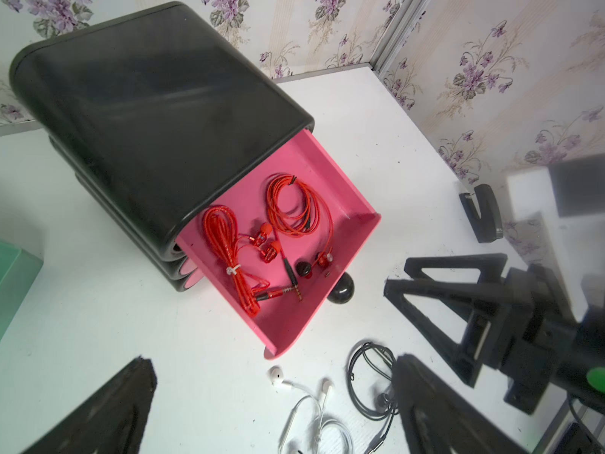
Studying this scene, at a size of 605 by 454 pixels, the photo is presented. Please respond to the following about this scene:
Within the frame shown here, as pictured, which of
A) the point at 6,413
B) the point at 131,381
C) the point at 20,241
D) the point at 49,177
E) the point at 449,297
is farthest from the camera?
the point at 49,177

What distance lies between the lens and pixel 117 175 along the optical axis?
178 mm

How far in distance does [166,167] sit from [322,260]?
0.161m

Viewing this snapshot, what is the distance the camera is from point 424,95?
0.671m

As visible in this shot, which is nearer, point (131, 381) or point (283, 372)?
point (131, 381)

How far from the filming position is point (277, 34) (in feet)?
1.615

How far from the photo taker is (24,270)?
0.248 m

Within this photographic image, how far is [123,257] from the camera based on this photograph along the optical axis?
307 mm

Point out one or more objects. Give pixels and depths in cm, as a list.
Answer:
- pink drawer (349, 204): 28.8 cm

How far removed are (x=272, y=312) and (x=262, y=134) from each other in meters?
0.148

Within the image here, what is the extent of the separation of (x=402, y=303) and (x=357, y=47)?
648 mm

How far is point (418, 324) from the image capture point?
212 millimetres

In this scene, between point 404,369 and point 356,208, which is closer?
point 404,369

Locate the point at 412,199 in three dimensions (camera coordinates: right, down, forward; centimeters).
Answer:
(21.1, -5.1, 52.3)

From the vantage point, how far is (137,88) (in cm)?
19.5

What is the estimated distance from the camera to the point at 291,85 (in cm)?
54.7

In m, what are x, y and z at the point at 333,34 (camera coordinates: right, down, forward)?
(0.066, -0.404, 0.575)

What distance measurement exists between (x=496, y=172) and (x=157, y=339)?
723 millimetres
